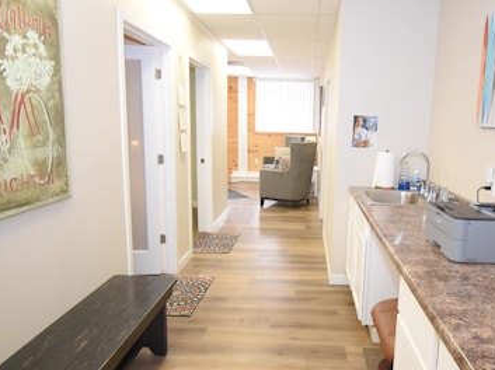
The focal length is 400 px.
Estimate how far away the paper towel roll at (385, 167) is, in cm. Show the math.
Edge pixels: (386, 150), (383, 188)
Physical size ≈ 30.7 cm
Size in pixels = √((386 − 383)² + (188 − 150)²) = 38 px
Depth = focal length × physical size / size in pixels = 400 × 30.7 / 38 = 323.2 cm
